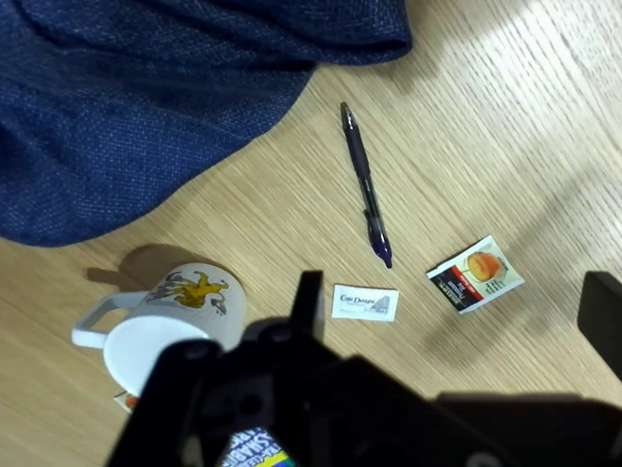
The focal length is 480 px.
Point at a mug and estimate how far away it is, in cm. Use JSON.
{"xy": [192, 309], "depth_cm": 35.0}
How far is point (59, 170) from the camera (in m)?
0.326
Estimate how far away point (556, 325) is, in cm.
42.6
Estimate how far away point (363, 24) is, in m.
0.255
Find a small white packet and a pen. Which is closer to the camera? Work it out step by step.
Small white packet: at (367, 303), depth ~ 42.5 cm
Pen: at (379, 240), depth ~ 38.6 cm
Comparison: 38.6 < 42.5
Answer: pen
